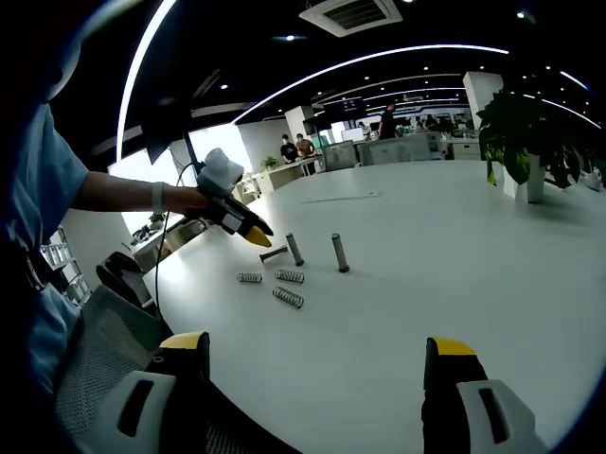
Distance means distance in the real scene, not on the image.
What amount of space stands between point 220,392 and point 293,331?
0.379ft

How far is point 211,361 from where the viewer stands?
19.6 centimetres

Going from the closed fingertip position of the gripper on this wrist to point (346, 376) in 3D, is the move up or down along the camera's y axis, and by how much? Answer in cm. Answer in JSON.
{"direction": "down", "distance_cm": 6.0}

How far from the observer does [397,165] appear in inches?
35.92

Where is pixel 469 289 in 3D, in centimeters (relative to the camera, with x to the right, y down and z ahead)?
(18.7, 5.7, 18.1)

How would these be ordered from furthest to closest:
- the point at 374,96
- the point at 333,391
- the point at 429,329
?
1. the point at 374,96
2. the point at 429,329
3. the point at 333,391

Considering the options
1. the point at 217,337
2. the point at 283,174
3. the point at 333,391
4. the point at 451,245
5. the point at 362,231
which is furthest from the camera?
the point at 283,174

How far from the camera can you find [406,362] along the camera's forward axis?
5.63 inches

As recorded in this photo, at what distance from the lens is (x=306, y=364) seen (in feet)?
0.572

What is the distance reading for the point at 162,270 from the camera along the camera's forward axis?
0.545 meters

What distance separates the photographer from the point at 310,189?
2.897 feet

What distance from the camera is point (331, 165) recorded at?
257.1 cm

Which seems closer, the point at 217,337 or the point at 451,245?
the point at 217,337

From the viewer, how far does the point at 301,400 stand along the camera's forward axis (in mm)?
138

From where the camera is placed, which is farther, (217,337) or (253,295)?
(253,295)

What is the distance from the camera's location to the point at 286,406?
13.5 centimetres

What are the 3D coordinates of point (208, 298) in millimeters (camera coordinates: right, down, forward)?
(-192, 105, 329)

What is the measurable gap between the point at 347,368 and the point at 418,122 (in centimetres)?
599.3

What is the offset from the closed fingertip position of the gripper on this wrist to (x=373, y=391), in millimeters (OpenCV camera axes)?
(48, 64, 5)

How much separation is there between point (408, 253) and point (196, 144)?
16.832ft

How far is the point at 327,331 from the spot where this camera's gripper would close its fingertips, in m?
0.090

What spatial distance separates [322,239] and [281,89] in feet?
14.708

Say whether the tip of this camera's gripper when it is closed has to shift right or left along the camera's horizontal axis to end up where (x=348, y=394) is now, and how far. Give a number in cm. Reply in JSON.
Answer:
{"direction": "right", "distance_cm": 2.7}

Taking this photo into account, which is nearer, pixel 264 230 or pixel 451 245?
pixel 451 245

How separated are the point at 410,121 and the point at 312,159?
3424 millimetres

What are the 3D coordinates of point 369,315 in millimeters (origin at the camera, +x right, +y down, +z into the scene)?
(65, 82, 209)

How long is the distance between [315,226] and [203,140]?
496.3 cm
